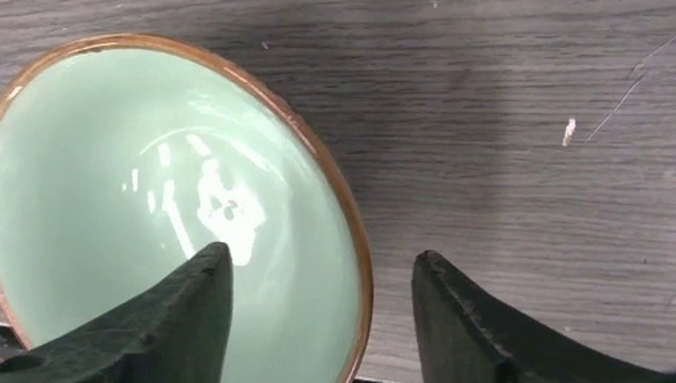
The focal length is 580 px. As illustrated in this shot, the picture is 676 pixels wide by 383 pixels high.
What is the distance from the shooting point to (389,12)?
0.174 meters

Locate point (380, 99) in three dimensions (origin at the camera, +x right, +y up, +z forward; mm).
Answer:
(13, 29, 183)

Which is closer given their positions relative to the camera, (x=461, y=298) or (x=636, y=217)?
(x=461, y=298)

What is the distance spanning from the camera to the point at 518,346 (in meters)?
0.084

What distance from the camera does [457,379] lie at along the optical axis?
101 mm

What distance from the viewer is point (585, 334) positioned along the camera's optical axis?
0.186 m

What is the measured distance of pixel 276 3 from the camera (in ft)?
0.603

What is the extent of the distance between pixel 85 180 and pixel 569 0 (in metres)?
0.148

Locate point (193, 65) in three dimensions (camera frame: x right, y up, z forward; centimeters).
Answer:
(-3.5, 3.0, 13.7)

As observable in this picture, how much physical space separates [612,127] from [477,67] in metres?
0.042

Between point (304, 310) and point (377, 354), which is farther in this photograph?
point (377, 354)

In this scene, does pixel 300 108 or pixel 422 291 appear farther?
pixel 300 108

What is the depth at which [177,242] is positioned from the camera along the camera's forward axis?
18.2 cm

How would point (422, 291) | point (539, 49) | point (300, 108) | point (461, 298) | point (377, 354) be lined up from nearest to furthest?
point (461, 298) → point (422, 291) → point (539, 49) → point (300, 108) → point (377, 354)

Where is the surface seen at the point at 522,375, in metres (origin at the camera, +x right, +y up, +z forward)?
(0.023, -0.022, 0.070)

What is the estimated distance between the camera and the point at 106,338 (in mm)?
87

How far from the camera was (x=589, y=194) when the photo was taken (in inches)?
6.78

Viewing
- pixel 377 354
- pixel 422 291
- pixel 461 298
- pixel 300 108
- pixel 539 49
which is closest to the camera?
pixel 461 298

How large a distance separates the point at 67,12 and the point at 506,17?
15.5cm

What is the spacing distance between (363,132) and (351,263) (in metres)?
0.064

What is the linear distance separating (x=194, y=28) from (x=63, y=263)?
0.288 feet

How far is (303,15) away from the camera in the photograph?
182 mm
